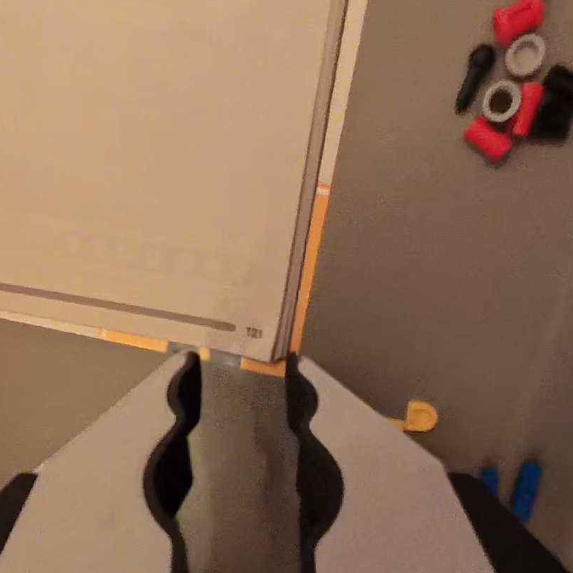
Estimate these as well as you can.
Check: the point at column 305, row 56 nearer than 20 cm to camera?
yes
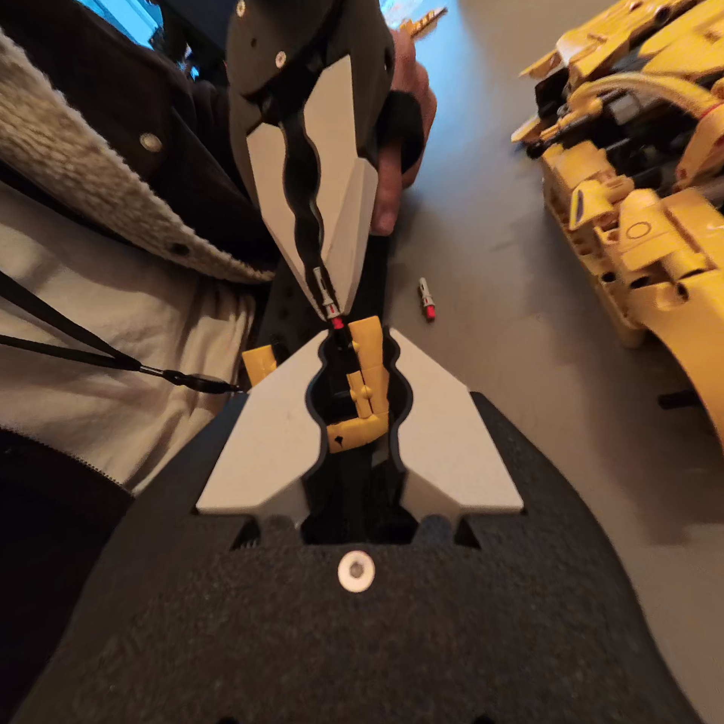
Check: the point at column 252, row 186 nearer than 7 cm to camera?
no
